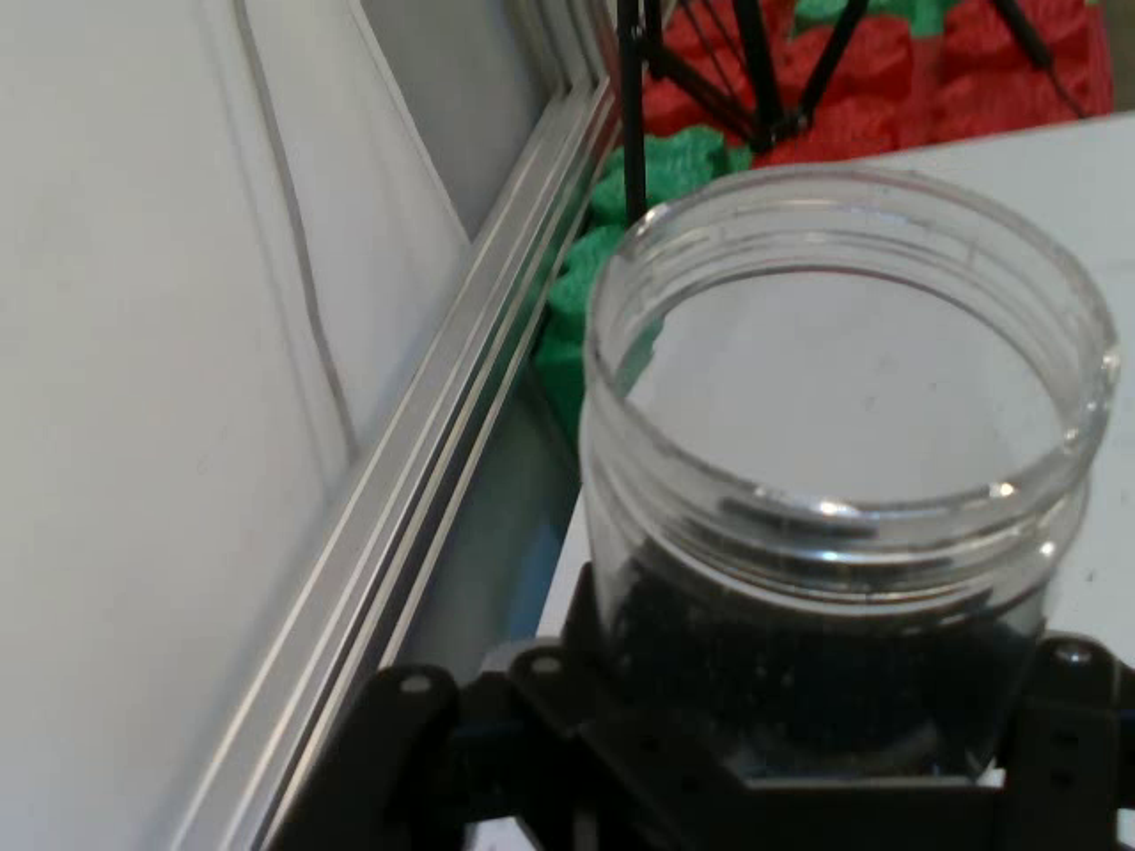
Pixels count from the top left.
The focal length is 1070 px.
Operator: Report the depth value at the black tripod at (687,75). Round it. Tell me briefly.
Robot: Close to 83 cm.
